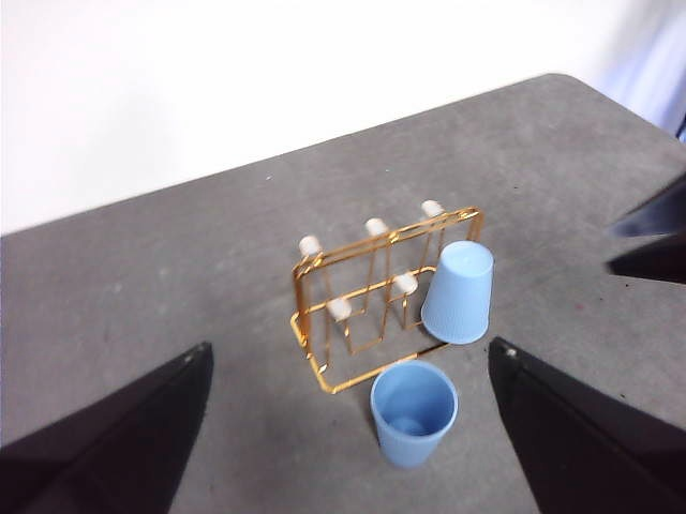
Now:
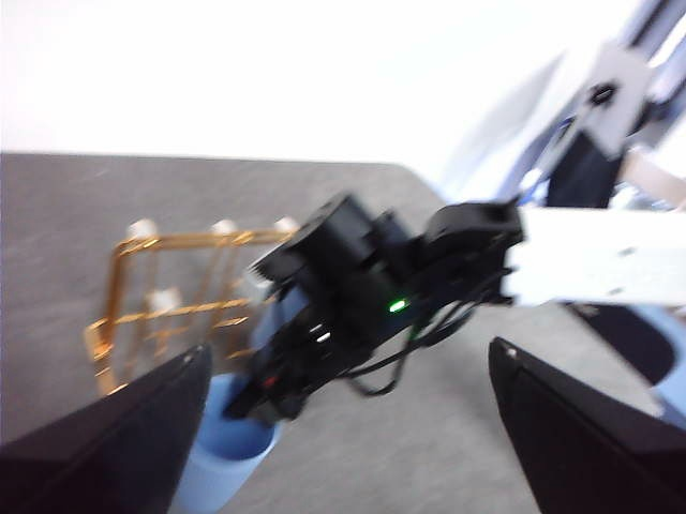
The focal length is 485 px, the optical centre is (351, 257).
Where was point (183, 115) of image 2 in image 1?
[322, 102]
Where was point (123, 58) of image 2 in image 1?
[261, 71]
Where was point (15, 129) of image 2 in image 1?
[197, 158]
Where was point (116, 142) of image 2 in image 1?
[274, 144]
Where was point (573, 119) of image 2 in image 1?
out of view
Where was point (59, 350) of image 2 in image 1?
[273, 343]
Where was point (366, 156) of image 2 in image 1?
[510, 79]
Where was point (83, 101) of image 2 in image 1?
[240, 119]
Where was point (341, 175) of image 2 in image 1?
[485, 110]
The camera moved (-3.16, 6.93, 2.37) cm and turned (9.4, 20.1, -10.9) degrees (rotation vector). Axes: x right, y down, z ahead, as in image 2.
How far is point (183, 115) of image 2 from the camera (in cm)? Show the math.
In image 1: (322, 102)
Lens distortion: small
Without the rotation = (322, 102) rotated by (-9.4, -20.1, 10.9) degrees = (170, 159)
Shift in y = 159 - 115 = 44 px
Pixels from centre = 159 - 257 = -98 px
Depth = (focal length × move down - pixels from centre × move ahead) / shift = (485 × 6.93 - (-98) × 2.37) / 44 = (3361.05 - (-232.26)) / 44 = 3593.31 / 44 = 81.7 cm
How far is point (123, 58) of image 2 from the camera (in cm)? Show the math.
In image 1: (261, 71)
Lens distortion: small
Without the rotation = (261, 71) rotated by (-9.4, -20.1, 10.9) degrees = (110, 110)
Shift in y = 110 - 58 = 52 px
Pixels from centre = 110 - 257 = -147 px
Depth = (focal length × move down - pixels from centre × move ahead) / shift = (485 × 6.93 - (-147) × 2.37) / 52 = (3361.05 - (-348.39)) / 52 = 3709.44 / 52 = 71.3 cm
